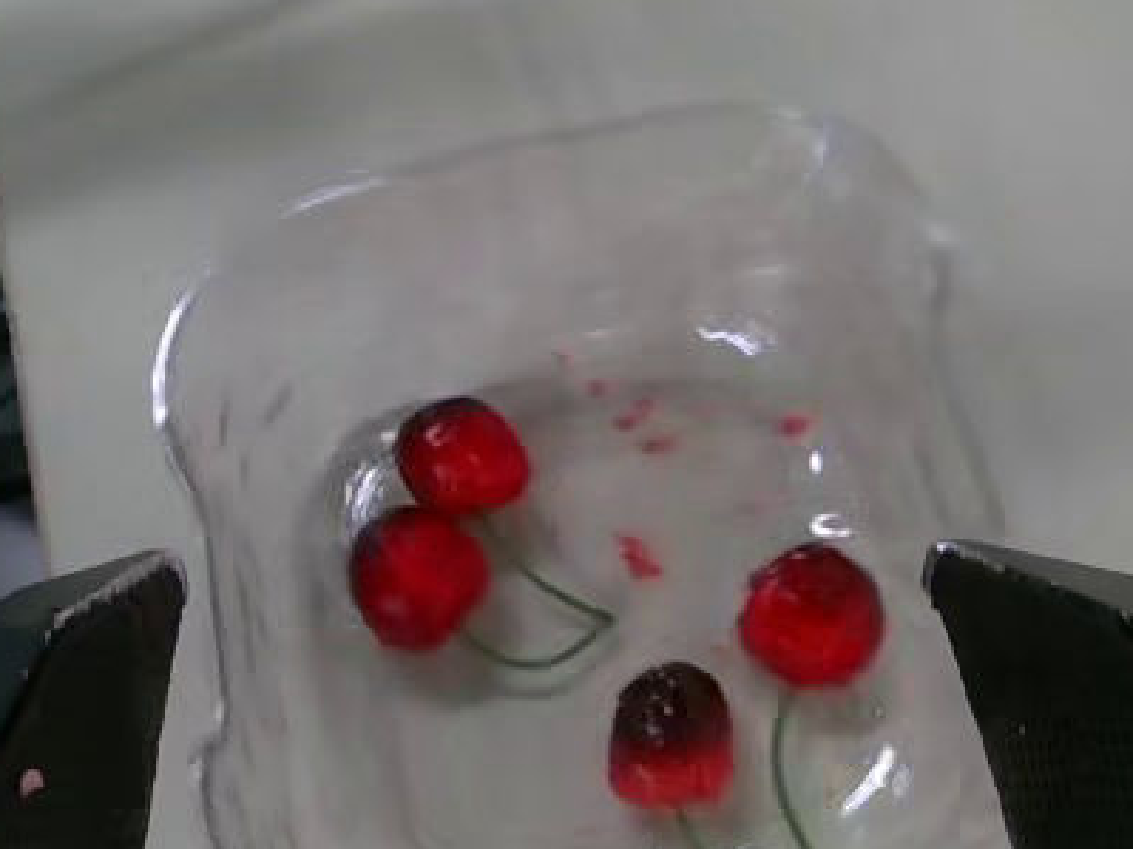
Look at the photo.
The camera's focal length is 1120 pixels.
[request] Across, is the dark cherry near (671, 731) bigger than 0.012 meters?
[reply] yes
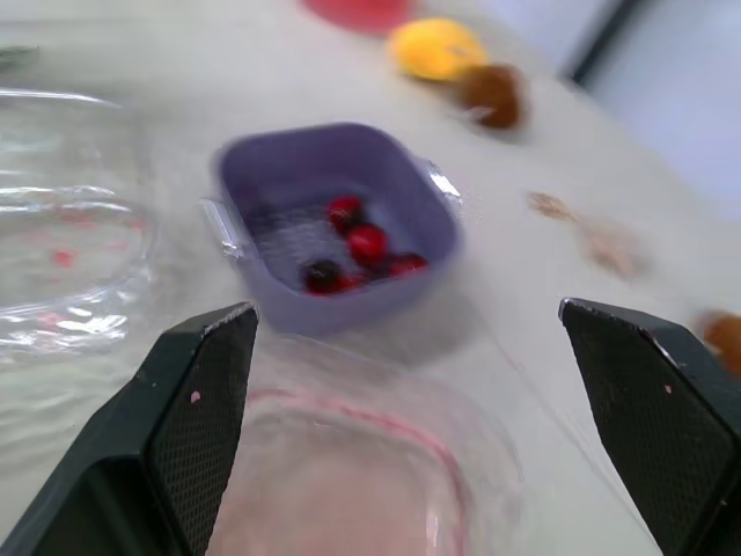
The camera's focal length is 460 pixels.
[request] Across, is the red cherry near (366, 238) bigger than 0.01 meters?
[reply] yes
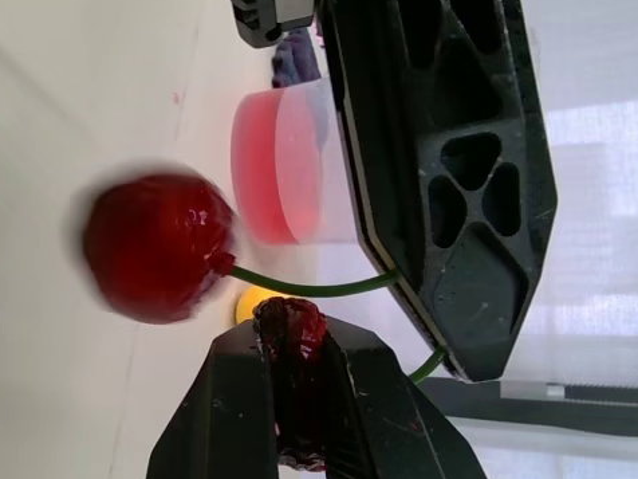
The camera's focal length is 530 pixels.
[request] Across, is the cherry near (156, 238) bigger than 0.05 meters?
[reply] no
